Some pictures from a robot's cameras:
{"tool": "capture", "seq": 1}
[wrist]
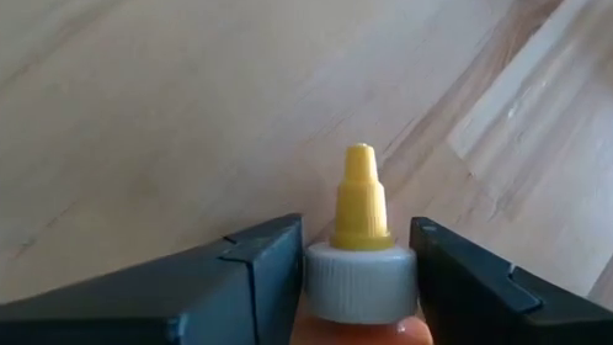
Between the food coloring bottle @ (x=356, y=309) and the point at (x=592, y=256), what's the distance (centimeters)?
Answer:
Straight line: 11.4 cm.
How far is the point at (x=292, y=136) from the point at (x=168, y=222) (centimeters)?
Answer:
roughly 3.7 cm
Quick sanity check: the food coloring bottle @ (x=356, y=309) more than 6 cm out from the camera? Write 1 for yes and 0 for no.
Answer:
1
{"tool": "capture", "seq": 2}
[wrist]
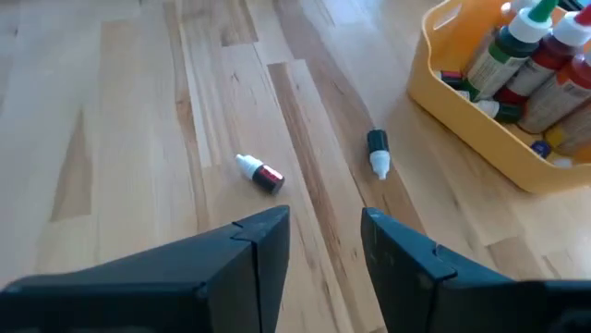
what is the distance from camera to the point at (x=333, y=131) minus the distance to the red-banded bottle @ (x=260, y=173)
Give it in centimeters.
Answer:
The point at (x=333, y=131) sits 4.2 cm further back.
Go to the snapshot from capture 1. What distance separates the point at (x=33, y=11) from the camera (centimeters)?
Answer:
It's 8.5 cm away.
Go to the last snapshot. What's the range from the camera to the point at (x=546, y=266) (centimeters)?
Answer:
The depth is 25.4 cm.
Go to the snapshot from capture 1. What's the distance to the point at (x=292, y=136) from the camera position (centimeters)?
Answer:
It's roughly 10.5 cm from the lens.
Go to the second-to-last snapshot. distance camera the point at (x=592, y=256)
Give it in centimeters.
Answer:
Roughly 14.5 cm from the viewpoint.
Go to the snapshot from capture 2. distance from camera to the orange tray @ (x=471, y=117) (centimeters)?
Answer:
The depth is 27.2 cm.
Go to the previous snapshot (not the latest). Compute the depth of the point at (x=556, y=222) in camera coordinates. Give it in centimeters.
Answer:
Somewhere near 13.8 cm.
